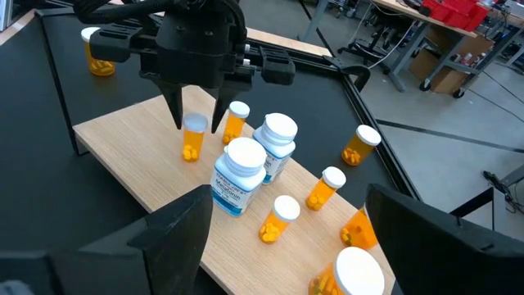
Question: After rotating the image 180 degrees, is the small orange bottle @ column 366, row 139 on the right or left of the white bottle @ column 239, row 173?
Answer: Left.

Question: Pulled directly away from the camera, would the white cap @ column 359, row 277 lead the way ahead of the small orange bottle @ column 366, row 139?
Answer: No.

Question: Trimming the image from the bottom edge upward, which of the white cap @ column 359, row 277 or the white bottle @ column 239, row 173 stays visible longer?
Answer: The white bottle.

Question: After releasing the white cap @ column 359, row 277, which way in the camera image should the wrist move to get to the white bottle @ column 239, row 173, right or left?
Answer: Left.

